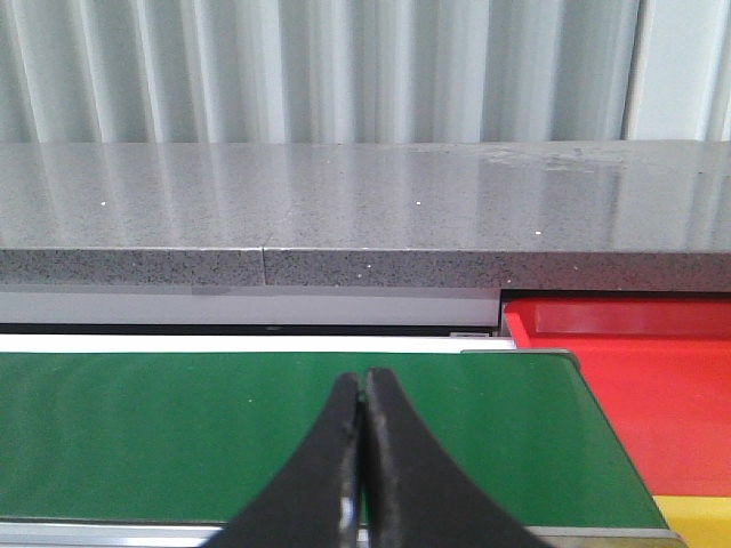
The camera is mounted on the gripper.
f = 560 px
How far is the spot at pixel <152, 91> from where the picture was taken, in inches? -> 38.2 inches.
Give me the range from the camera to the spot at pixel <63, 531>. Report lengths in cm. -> 25.8 centimetres.
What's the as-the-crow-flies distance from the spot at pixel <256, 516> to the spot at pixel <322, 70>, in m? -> 0.953 metres.
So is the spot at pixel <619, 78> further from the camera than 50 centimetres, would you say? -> Yes.
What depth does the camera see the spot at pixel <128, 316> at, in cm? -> 57.4 centimetres.
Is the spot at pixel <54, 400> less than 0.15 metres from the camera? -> No.
